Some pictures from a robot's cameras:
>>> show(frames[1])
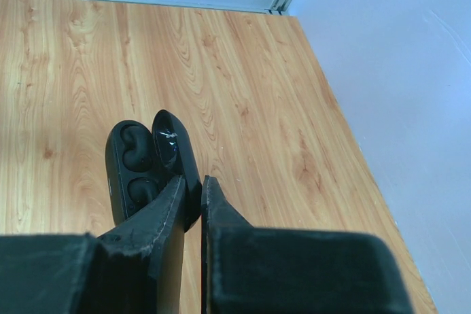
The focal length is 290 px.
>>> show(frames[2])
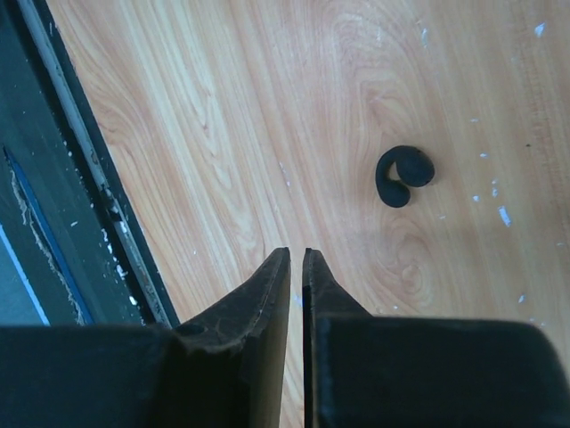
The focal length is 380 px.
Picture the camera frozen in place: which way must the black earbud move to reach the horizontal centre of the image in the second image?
left
